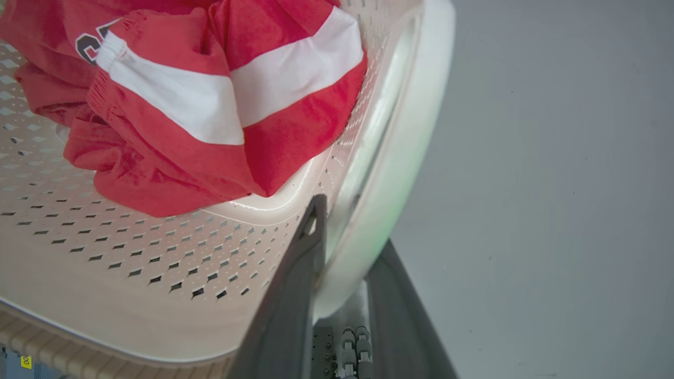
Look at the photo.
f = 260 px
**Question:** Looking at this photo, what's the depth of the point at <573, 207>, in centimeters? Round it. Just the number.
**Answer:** 42

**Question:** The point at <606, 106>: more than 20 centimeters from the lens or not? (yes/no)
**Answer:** Yes.

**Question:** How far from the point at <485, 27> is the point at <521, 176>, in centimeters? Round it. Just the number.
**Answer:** 25

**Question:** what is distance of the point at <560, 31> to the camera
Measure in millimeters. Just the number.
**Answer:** 401

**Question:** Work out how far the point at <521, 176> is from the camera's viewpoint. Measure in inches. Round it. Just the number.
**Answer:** 16

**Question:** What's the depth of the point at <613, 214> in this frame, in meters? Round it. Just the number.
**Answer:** 0.42

